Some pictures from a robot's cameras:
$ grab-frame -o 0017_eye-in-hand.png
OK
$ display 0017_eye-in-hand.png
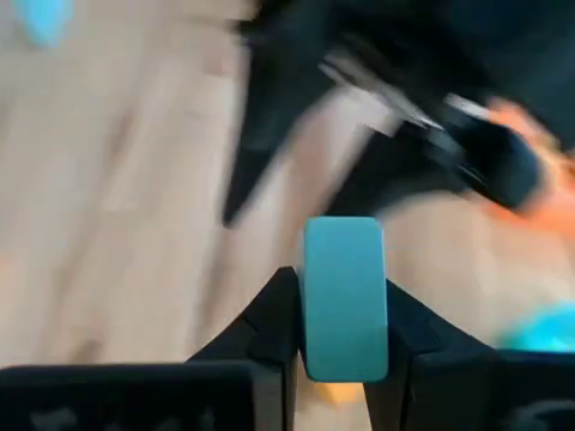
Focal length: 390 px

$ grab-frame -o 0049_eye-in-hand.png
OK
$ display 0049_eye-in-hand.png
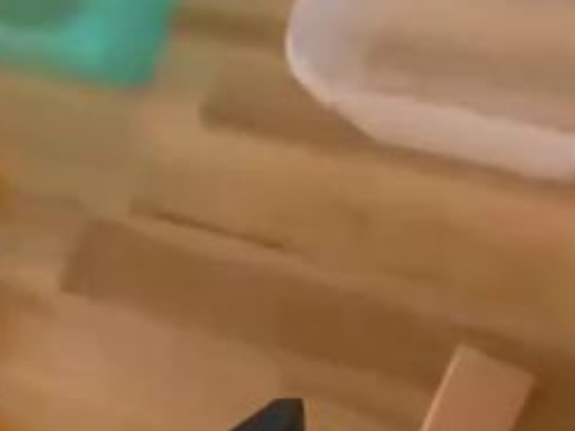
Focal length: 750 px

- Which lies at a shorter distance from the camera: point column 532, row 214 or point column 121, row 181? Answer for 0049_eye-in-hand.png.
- Point column 532, row 214.
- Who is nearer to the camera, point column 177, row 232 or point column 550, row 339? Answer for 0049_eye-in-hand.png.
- Point column 550, row 339.
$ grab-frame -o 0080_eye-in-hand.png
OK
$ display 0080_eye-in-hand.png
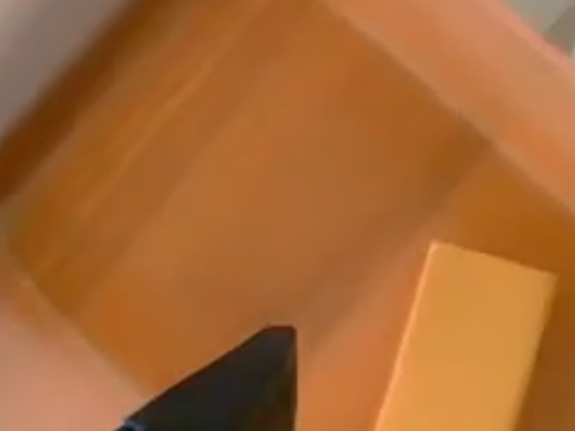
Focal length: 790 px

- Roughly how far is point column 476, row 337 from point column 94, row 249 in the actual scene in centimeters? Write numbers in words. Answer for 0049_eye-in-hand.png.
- Eighteen centimetres.
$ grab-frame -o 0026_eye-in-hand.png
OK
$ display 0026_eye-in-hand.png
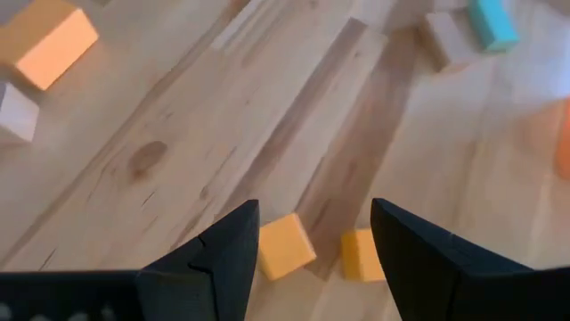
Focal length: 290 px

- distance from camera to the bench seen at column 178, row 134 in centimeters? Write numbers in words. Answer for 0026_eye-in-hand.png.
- Twenty-one centimetres.
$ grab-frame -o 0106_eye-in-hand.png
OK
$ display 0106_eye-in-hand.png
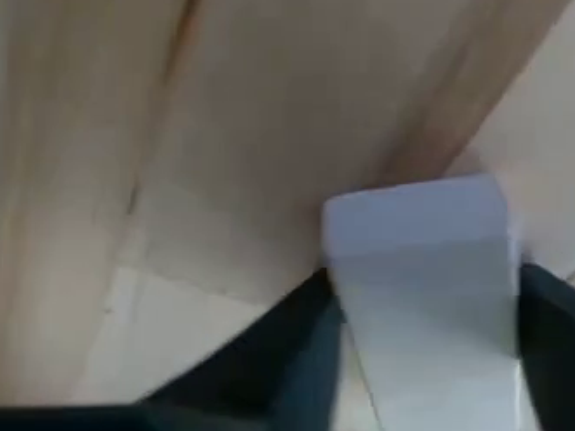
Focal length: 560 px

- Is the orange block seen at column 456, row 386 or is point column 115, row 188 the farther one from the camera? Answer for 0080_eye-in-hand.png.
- Point column 115, row 188.
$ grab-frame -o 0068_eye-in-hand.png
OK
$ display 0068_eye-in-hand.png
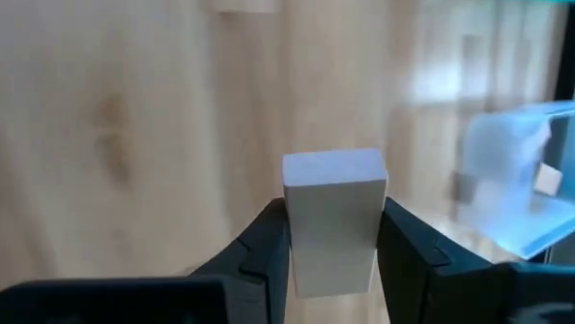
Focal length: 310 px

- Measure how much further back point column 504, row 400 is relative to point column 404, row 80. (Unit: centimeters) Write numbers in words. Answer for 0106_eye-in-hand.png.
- Three centimetres.
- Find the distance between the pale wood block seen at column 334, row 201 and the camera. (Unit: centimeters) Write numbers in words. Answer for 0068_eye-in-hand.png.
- Nine centimetres.
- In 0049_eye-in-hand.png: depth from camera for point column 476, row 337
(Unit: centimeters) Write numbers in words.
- Thirty centimetres.
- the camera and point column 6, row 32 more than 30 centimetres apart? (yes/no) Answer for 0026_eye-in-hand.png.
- No.
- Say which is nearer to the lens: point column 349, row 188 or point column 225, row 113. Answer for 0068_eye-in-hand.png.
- Point column 349, row 188.
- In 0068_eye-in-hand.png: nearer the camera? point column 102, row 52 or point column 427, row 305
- Point column 427, row 305.
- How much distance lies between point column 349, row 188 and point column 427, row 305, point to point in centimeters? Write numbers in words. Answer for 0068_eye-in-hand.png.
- Four centimetres.
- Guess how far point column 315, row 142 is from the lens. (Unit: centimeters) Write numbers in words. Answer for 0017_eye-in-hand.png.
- Thirty-five centimetres.
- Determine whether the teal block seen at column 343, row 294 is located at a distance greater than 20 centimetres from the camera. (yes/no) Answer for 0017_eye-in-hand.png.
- No.
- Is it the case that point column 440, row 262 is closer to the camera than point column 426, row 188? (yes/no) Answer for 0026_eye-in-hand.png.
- Yes.
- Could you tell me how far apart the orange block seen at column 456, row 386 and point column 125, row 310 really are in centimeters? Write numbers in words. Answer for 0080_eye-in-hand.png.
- Nine centimetres.
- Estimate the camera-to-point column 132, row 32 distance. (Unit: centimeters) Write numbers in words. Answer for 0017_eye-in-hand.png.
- Thirty-six centimetres.
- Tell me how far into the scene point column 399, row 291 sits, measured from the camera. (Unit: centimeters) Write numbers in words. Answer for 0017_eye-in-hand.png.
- Nine centimetres.
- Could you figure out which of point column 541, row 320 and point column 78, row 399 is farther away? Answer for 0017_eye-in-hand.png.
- Point column 541, row 320.
